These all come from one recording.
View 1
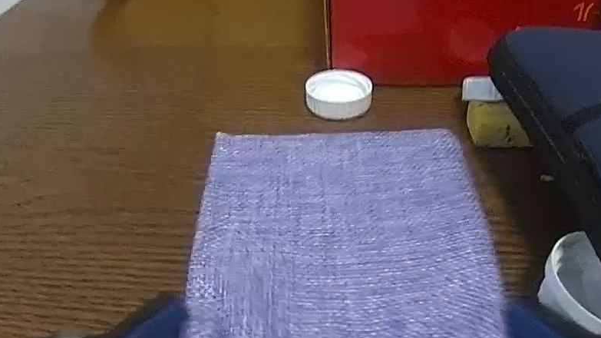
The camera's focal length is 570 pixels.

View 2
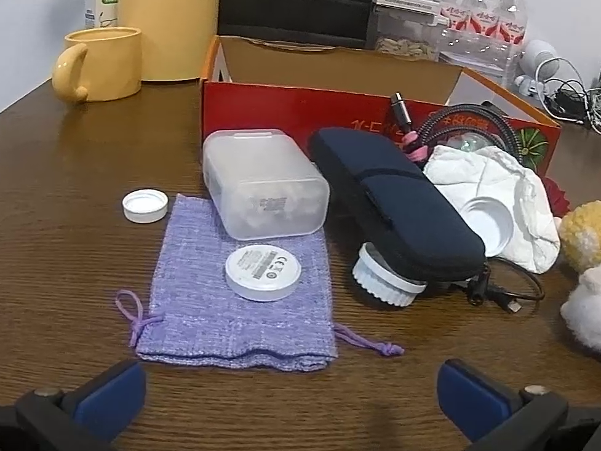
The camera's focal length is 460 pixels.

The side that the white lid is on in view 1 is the right.
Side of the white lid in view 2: left.
